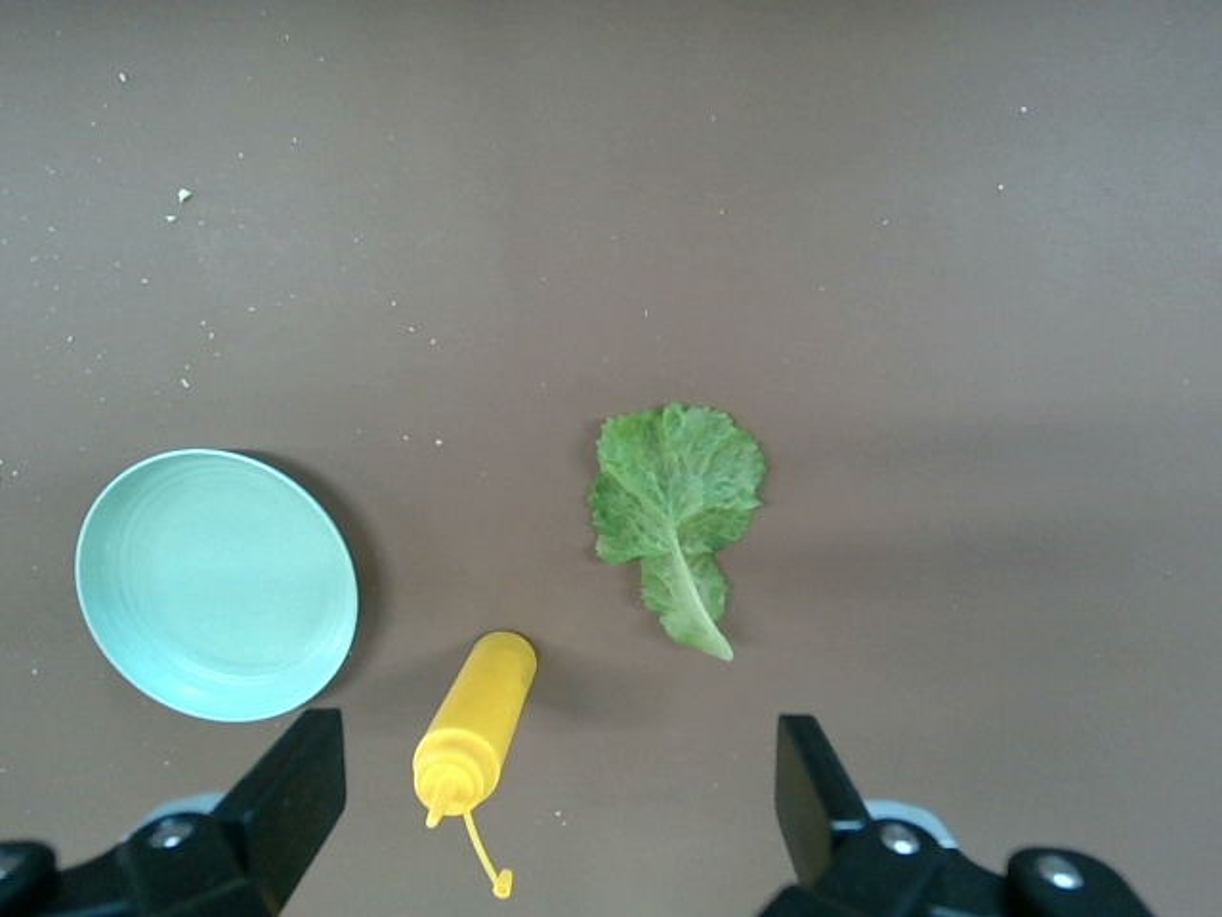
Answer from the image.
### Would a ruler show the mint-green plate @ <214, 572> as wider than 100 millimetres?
yes

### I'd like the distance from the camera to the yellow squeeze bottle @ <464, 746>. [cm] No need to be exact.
39 centimetres

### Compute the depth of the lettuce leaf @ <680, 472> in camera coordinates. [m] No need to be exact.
0.48 metres

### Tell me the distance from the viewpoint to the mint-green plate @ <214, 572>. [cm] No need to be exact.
52 centimetres

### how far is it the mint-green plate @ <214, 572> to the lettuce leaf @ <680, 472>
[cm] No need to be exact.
34 centimetres

